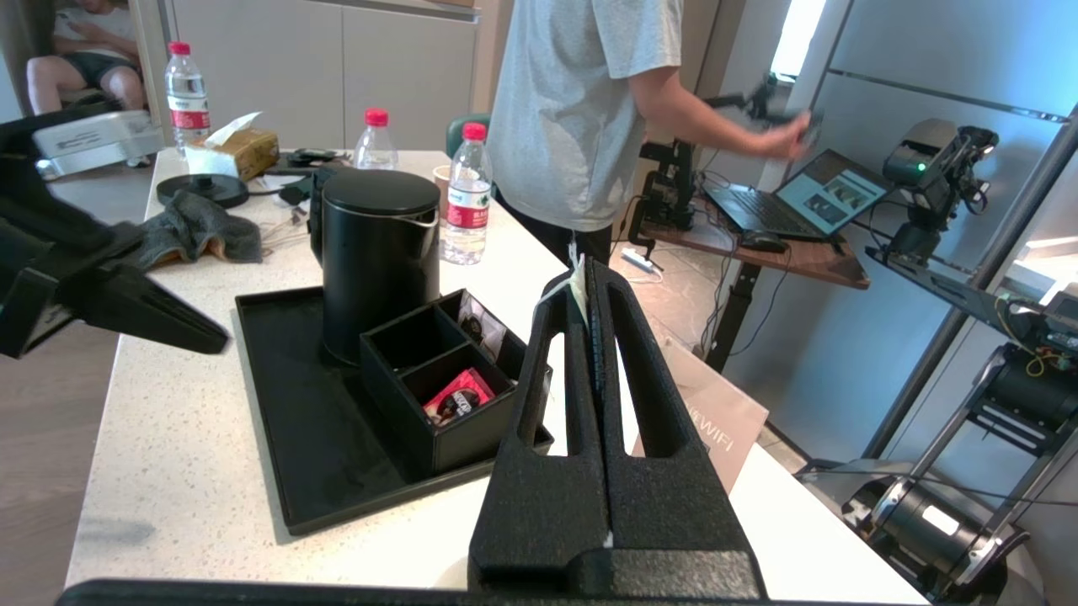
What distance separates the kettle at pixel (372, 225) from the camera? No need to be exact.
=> 52 cm
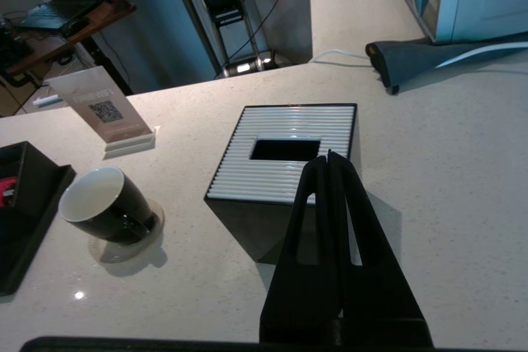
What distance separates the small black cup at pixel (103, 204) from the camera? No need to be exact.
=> 44 cm
